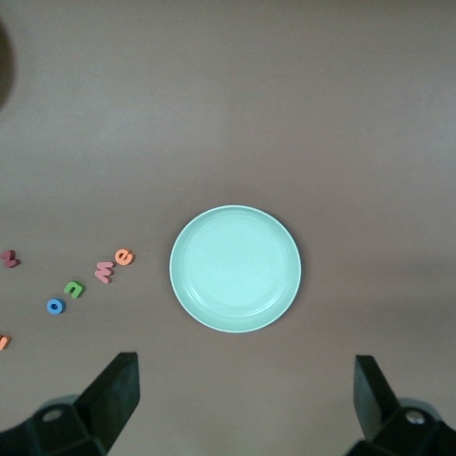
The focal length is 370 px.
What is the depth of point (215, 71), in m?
0.54
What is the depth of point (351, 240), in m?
0.57
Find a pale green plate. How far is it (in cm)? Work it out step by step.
Pixel: (236, 268)
Edges: (169, 269), (301, 269)
Size in pixels = 301 - 169 = 132 px
True size ≈ 20.1 cm
Distance from the camera = focal length * true size / size in pixels = 370 * 20.1 / 132 = 56.3 cm
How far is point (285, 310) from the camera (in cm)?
56.8
